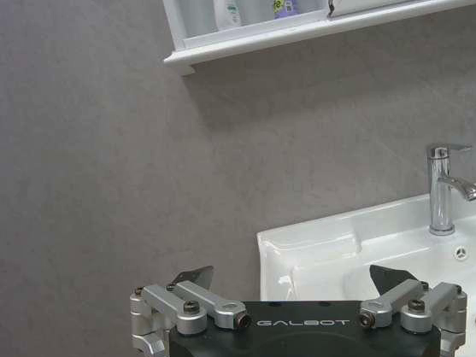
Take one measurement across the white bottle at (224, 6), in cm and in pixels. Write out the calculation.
Real size: about 4.3 cm
Edges: (213, 8), (237, 5)
Apparent size = sqrt((237 - 213)^2 + (8 - 5)^2) = 24 px
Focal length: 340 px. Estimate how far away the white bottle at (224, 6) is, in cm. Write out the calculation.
Distance from the camera = focal length * real size / apparent size = 340 * 4.3 / 24 = 60.9 cm
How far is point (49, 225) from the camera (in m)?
0.744
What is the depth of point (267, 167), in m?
0.739
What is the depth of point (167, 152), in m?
0.721
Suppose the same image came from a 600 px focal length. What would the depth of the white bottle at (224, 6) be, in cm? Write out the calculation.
Distance from the camera = focal length * real size / apparent size = 600 * 4.3 / 24 = 107.5 cm
